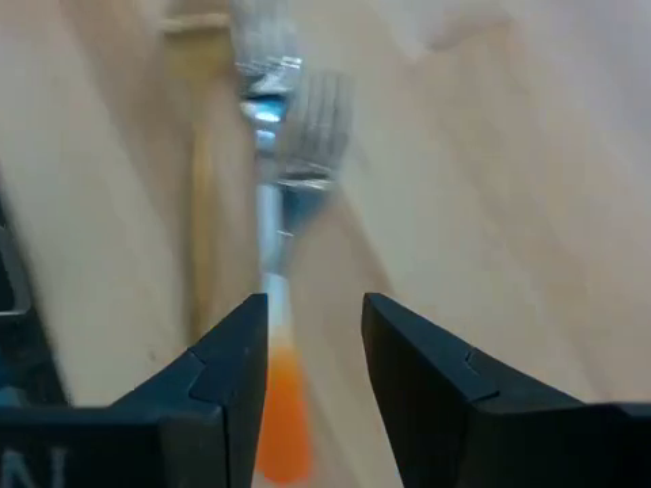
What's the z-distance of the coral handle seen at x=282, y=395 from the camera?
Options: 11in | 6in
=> 6in
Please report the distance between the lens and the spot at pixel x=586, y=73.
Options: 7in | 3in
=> 7in
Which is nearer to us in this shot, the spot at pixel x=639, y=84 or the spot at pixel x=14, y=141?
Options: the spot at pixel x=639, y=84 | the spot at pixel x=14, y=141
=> the spot at pixel x=639, y=84
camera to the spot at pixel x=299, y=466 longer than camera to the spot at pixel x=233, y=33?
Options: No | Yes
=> No
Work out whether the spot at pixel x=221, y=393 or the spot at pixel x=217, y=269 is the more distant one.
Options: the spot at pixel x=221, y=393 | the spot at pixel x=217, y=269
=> the spot at pixel x=217, y=269
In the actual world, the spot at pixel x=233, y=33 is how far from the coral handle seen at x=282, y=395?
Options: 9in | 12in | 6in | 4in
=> 6in
